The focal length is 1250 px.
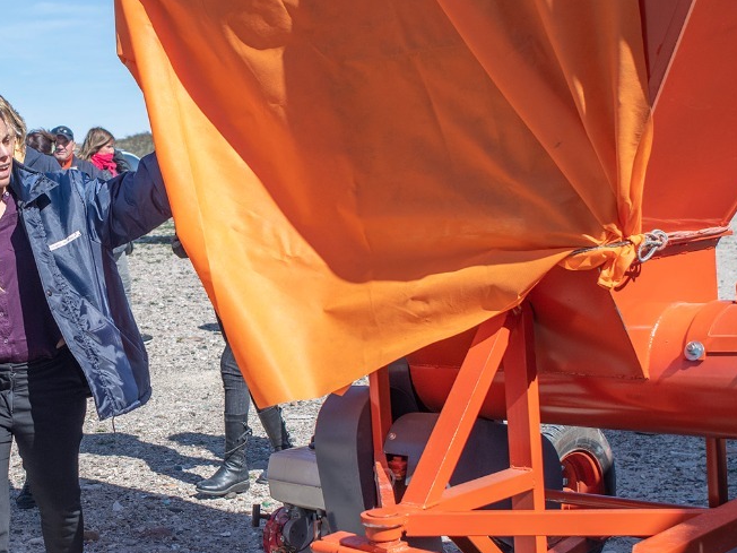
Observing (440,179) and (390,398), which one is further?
(390,398)

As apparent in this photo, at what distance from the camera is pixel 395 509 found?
3.51 meters

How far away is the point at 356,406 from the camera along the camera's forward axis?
429 centimetres

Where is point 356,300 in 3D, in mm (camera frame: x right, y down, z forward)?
(-39, 72, 3783)

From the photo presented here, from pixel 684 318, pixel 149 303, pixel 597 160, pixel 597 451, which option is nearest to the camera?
pixel 597 160

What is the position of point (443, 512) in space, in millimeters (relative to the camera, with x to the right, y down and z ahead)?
(210, 671, 3579)

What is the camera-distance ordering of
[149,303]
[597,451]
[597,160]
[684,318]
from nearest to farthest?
1. [597,160]
2. [684,318]
3. [597,451]
4. [149,303]

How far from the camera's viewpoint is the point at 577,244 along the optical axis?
3.54 metres

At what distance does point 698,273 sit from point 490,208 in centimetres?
97

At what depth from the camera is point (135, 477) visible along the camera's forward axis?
24.9ft

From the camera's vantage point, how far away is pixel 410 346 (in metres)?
3.69

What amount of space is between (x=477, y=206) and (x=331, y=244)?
19.0 inches

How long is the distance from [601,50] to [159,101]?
136 centimetres

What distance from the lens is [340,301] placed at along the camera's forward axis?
3.80 m

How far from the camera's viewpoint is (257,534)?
6.42 metres

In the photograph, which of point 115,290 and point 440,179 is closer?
point 440,179

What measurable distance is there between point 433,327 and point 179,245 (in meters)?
0.92

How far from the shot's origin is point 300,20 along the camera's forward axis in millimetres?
3704

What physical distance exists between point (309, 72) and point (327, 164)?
28 centimetres

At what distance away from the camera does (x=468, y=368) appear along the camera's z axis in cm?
377

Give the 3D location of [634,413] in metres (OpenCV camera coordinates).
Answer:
(0.83, 0.43, 4.06)

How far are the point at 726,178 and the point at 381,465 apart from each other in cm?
142

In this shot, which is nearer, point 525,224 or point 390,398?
point 525,224
